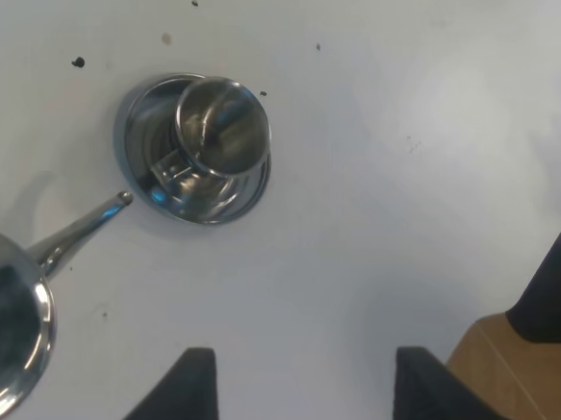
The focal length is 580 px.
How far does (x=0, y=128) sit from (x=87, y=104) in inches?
1.90

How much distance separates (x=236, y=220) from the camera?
373mm

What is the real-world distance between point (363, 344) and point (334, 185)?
113 millimetres

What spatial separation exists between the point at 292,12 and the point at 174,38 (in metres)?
0.100

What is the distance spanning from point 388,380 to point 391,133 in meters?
0.186

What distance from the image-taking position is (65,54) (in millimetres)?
338

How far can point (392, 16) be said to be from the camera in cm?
48.3

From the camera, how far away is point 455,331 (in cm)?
45.0

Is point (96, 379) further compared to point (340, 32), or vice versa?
point (340, 32)

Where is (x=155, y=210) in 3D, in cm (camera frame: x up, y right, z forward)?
(0.0, -7.3, 34.4)

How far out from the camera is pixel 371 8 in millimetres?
474

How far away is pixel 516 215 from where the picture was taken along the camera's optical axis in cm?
51.3

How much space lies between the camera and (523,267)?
50.4 cm

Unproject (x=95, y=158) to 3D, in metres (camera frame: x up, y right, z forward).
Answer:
(0.029, -0.105, 0.335)

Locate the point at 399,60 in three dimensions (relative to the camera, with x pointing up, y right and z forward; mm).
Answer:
(122, 97, 478)

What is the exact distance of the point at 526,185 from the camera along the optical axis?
1.734 ft

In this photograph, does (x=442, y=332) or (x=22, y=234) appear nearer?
(x=22, y=234)

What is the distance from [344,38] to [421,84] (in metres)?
0.081

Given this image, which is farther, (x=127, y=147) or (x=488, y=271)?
(x=488, y=271)

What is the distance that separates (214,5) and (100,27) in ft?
0.269

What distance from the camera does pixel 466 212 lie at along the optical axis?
482 mm
